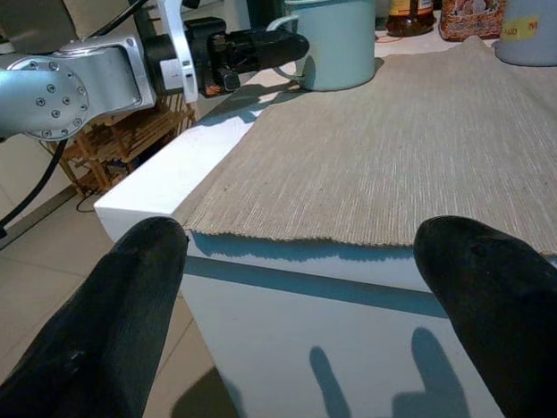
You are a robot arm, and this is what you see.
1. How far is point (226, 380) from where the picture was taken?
around 395 mm
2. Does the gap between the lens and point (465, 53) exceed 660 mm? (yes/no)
no
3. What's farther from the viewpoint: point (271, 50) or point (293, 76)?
point (293, 76)
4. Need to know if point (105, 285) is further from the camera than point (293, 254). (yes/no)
no
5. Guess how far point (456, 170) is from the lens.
around 206 mm
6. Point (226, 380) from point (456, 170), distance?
around 323 mm
